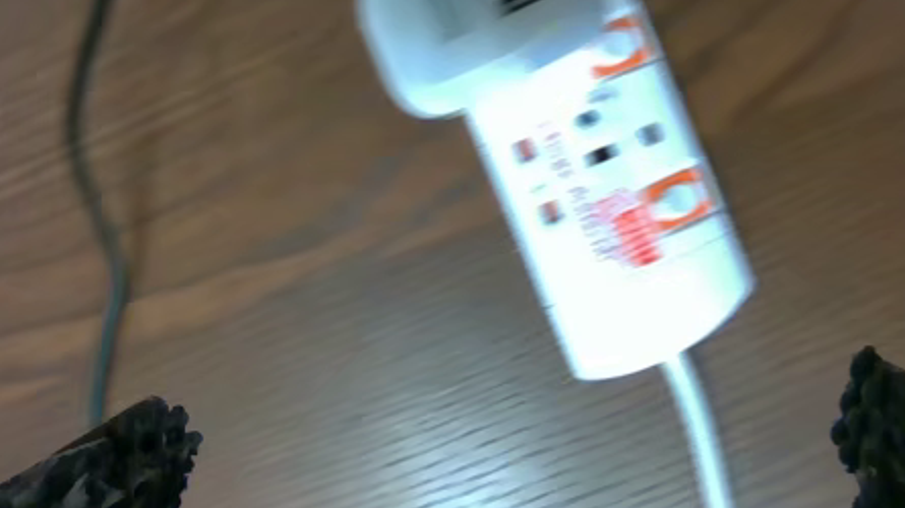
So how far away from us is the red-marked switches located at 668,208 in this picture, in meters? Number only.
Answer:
0.214
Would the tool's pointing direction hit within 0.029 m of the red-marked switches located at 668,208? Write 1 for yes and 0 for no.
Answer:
0
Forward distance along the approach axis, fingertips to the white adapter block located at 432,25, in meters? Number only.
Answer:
0.115
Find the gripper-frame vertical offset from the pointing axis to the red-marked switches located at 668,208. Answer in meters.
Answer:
down 0.022
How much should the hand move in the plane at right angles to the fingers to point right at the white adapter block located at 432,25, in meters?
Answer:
left 0.016, up 0.037
